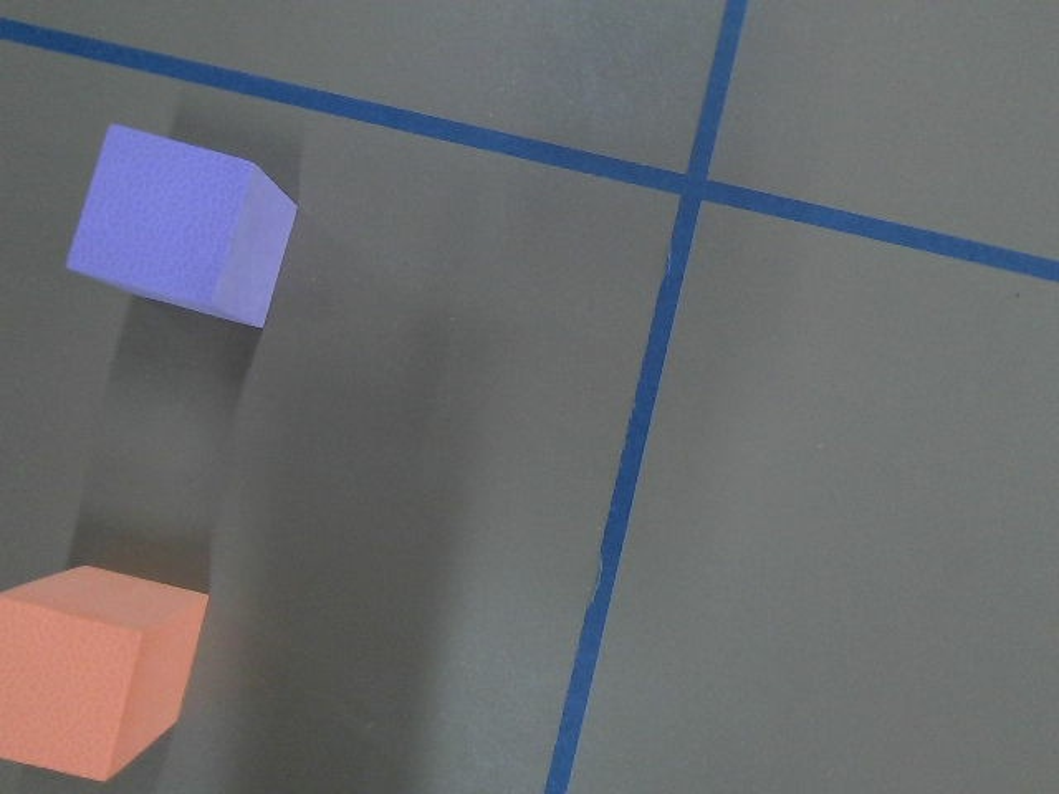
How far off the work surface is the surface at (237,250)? It's 51 mm up.
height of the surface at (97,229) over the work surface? It's 60 mm up.
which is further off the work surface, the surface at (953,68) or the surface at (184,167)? The surface at (184,167) is higher.
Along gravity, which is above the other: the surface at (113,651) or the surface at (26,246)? The surface at (113,651) is higher.
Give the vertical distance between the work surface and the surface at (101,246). It's 60 mm up.
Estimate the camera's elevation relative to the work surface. The camera is at 360 mm.
